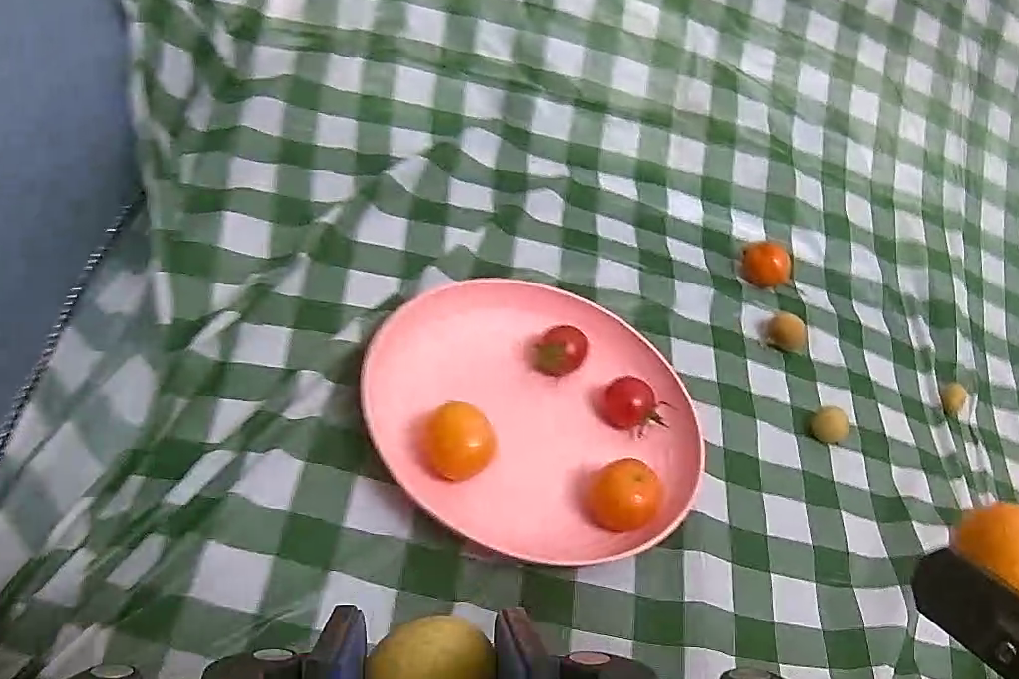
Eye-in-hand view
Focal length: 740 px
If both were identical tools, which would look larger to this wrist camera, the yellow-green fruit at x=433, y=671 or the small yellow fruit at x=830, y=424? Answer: the yellow-green fruit
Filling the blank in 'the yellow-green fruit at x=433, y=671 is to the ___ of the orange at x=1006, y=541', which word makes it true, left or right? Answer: left
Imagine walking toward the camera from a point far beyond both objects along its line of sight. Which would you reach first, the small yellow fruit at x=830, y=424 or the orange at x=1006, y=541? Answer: the small yellow fruit
